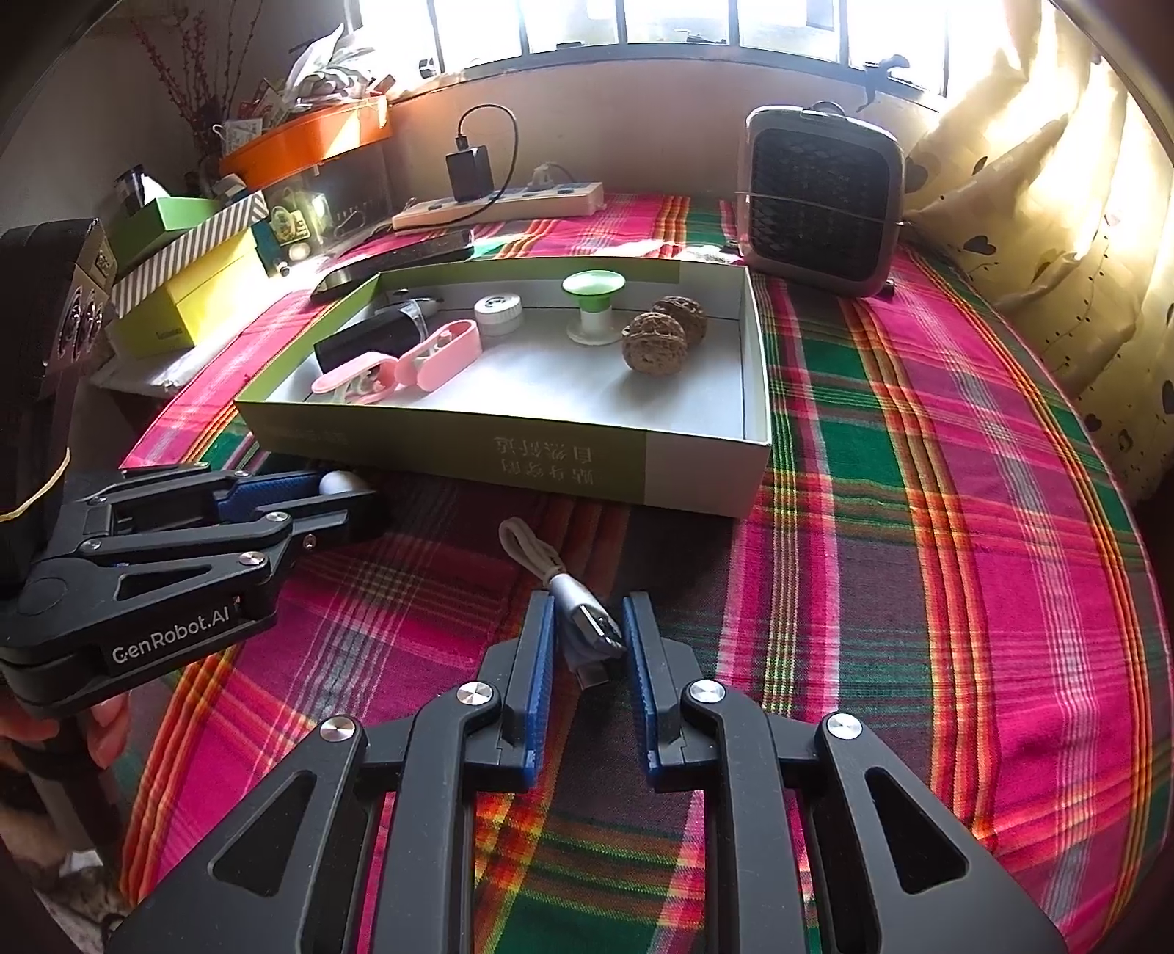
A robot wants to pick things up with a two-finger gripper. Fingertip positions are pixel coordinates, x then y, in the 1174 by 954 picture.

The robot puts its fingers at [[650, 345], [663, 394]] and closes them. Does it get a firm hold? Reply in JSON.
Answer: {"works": true}

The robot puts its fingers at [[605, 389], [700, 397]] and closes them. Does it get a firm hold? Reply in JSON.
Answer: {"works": false, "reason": "slips"}

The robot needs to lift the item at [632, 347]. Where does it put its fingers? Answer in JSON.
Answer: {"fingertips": [[608, 365], [700, 374]]}

